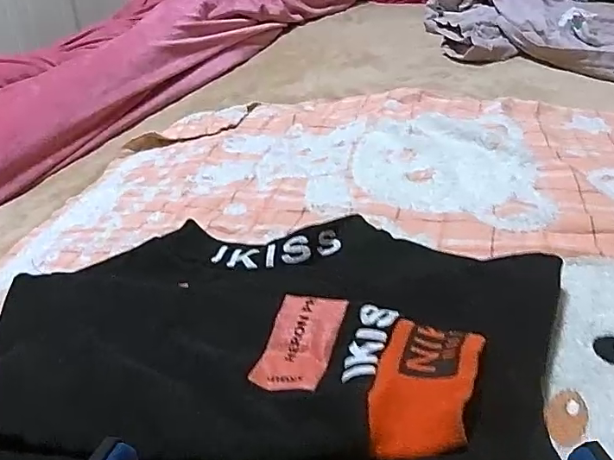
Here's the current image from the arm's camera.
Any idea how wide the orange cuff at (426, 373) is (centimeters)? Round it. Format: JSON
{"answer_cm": 5}
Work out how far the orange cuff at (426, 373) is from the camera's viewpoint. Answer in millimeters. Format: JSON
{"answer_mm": 262}
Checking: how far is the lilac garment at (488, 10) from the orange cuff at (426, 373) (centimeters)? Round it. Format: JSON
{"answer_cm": 88}
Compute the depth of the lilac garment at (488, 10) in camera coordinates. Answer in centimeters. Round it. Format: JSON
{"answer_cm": 88}
